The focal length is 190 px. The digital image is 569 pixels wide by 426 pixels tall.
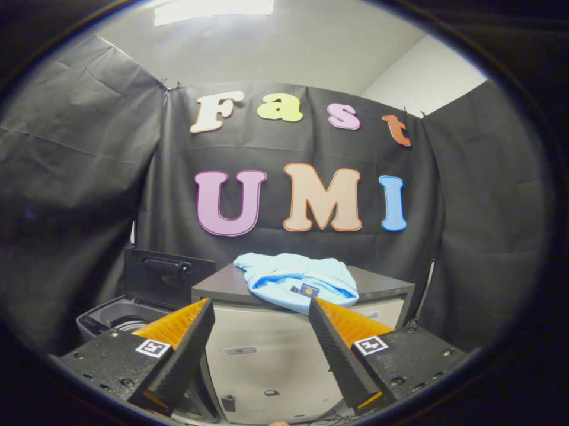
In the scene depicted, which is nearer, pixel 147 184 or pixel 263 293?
pixel 263 293

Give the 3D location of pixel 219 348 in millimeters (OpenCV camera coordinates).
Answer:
(-101, 256, 231)

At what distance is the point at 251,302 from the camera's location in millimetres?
252

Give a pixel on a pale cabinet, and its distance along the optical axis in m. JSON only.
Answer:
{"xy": [261, 355], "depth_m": 0.235}

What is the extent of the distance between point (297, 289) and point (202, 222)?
24.07 inches

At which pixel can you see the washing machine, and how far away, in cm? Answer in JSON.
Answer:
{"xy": [120, 316], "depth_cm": 36.7}

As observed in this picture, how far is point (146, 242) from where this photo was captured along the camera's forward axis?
0.657m

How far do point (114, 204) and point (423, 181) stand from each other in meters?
1.461

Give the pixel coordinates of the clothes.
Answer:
(297, 278)

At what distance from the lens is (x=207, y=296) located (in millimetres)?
243

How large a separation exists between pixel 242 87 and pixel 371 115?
0.747 meters

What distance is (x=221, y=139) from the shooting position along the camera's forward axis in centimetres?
79.6

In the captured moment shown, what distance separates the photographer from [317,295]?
26.8cm

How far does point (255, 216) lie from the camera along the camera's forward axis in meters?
0.756

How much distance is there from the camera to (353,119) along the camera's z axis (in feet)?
2.871

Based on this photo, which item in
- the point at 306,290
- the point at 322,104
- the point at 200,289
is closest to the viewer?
the point at 200,289

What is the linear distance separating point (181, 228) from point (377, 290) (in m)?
0.769

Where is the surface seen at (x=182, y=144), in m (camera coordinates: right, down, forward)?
(-0.472, -0.381, 0.778)

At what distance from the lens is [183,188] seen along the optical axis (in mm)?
768

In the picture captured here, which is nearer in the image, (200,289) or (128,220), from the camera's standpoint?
(200,289)
